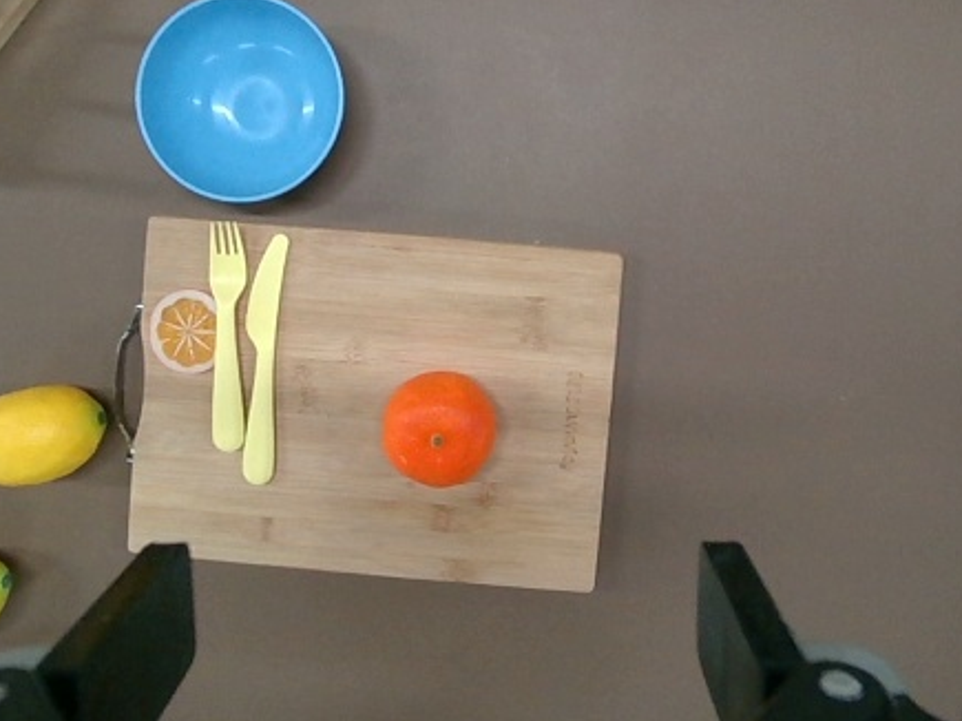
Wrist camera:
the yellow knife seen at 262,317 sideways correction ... Left by 0.155 m.
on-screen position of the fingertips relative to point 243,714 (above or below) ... Above.
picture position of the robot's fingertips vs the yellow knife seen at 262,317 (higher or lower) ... Lower.
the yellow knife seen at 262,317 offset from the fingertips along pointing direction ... 0.420 m.
